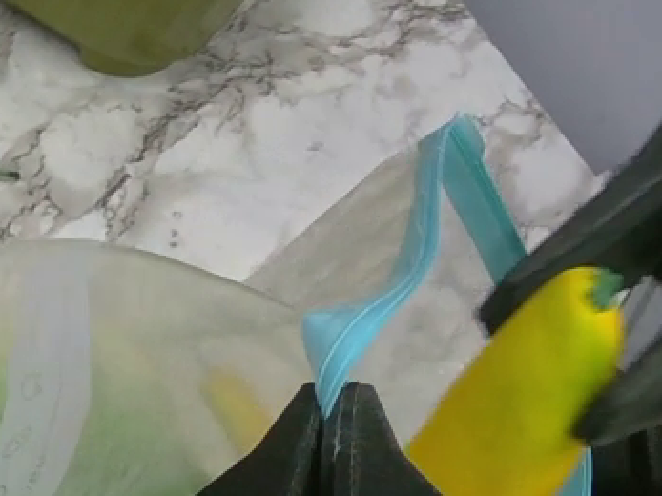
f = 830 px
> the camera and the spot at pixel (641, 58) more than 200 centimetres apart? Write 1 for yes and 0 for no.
0
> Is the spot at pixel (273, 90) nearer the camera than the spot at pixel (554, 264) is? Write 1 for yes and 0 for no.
0
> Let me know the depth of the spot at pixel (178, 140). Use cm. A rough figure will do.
The spot at pixel (178, 140) lies at roughly 51 centimetres from the camera.
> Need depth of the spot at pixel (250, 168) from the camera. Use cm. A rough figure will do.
The estimated depth of the spot at pixel (250, 168) from the camera is 53 centimetres.
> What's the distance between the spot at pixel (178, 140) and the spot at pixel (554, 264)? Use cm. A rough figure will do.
The distance of the spot at pixel (178, 140) from the spot at pixel (554, 264) is about 38 centimetres.
